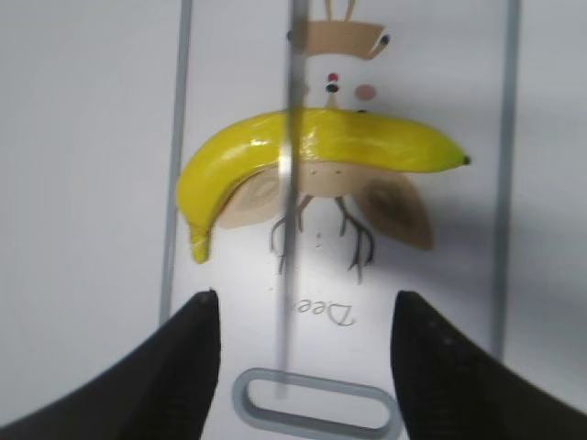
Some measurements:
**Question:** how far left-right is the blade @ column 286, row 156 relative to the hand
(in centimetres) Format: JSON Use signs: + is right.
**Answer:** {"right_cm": -0.9}

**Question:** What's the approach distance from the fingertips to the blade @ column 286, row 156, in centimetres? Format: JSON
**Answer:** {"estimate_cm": 16.1}

